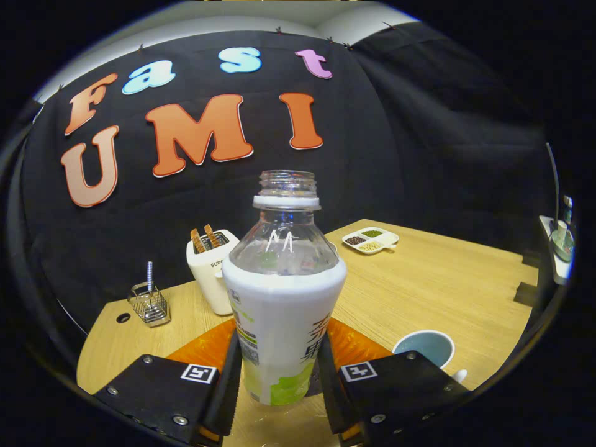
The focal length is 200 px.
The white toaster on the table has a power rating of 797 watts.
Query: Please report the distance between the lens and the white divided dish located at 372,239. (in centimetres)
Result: 60.4 cm
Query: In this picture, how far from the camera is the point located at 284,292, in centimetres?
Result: 7.5 cm
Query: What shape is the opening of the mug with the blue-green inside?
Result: Round
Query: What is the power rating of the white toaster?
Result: 797 watts
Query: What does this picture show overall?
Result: A gripper holds a plastic bottle over a wooden table with a toaster, a divided dish, a small wire basket and a mug, in front of a black curtain with colourful letters reading "Fast UMI".
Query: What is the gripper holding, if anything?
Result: A plastic bottle without a cap
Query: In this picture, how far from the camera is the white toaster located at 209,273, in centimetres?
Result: 32.8 cm
